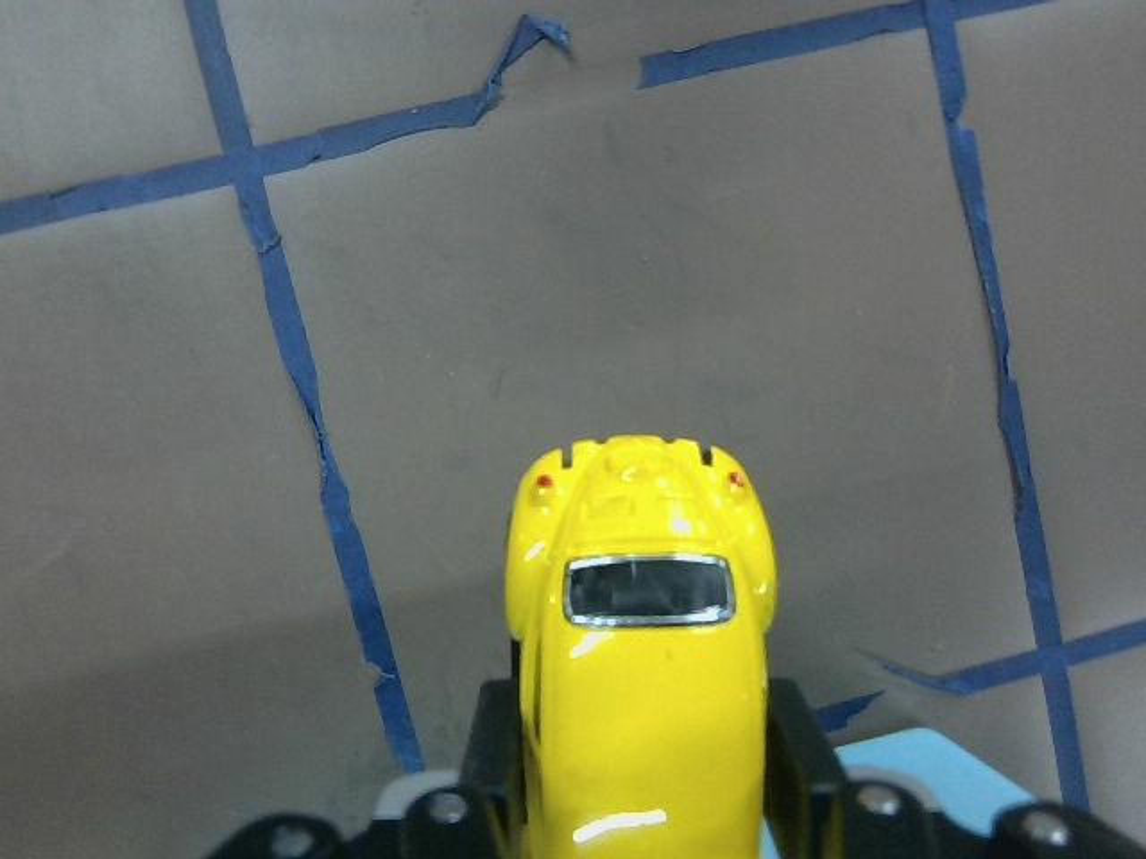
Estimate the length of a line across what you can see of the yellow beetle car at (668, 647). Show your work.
Real span ≈ 4.2 cm
Edge pixels: (516, 647), (763, 647)
Span in pixels = 763 − 516 = 247 px
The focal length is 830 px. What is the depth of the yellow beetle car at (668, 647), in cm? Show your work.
Distance from the camera = focal length × real span / span in pixels = 830 × 4.2 / 247 = 14.1 cm
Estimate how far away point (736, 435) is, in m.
0.291
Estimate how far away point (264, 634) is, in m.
0.288
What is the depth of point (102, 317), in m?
0.276
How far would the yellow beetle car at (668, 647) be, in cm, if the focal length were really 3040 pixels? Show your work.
Distance from the camera = focal length × real span / span in pixels = 3040 × 4.2 / 247 = 51.7 cm
